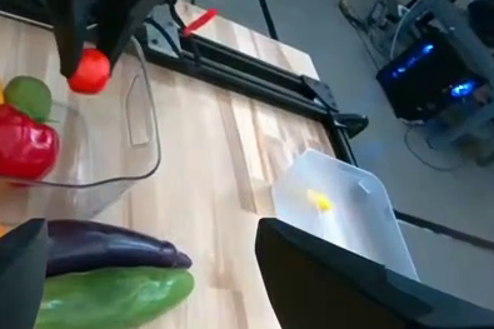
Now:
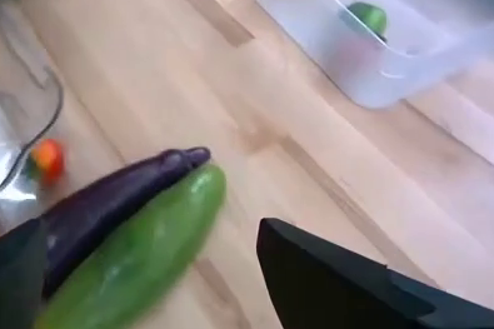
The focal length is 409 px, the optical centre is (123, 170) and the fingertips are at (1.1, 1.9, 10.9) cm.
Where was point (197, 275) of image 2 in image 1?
out of view
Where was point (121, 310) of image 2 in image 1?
[79, 324]
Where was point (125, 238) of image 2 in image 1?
[113, 277]
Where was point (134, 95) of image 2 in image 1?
[164, 189]
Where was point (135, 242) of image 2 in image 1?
[118, 284]
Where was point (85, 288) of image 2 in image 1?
[67, 290]
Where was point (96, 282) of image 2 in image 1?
[78, 290]
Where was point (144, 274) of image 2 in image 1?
[105, 311]
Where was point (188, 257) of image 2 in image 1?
[135, 323]
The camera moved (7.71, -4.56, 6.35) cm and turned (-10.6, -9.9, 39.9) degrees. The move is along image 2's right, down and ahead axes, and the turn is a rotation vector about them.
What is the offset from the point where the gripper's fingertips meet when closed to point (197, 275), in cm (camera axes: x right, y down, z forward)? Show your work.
Match in image 1: out of view, so can't triangulate
Depth by eye ≈ 26.9 cm
Right of the camera = (x − centre x) × depth / focal length = (197 − 123) × 26.9 / 409 = 4.9 cm
Down from the camera = (y − centre y) × depth / focal length = (275 − 170) × 26.9 / 409 = 6.9 cm
Offset = (right, down, depth) − fingertips = (4.9, 6.9, 26.9) − (1.1, 1.9, 10.9) = (3.8, 5.0, 16.0) cm
Between the fingers? no
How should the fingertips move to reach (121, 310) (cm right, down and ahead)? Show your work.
Match in image 1: (79, 324)
Lens distortion: small
With the camera's turn undone = (79, 324) rotated by (10.6, 9.9, -39.9) degrees = (226, 219)
Disparity in x = 226 − 121 = 105 px
Pixels from centre = 226 − 123 = 103 px
Depth = (focal length × move right − pixels from centre × move ahead) / disparity = (409 × 7.71 − 103 × 6.35) / 105 = (3153.39 − 654.05) / 105 = 2499.34 / 105 = 23.8 cm
Right of the camera = (x − centre x) × depth / focal length = (121 − 123) × 23.8 / 409 = -0.1 cm
Down from the camera = (y − centre y) × depth / focal length = (310 − 170) × 23.8 / 409 = 8.1 cm
Offset = (right, down, depth) − fingertips = (-0.1, 8.1, 23.8) − (1.1, 1.9, 10.9) = (-1.2, 6.2, 12.9) cm
Between the fingers? no
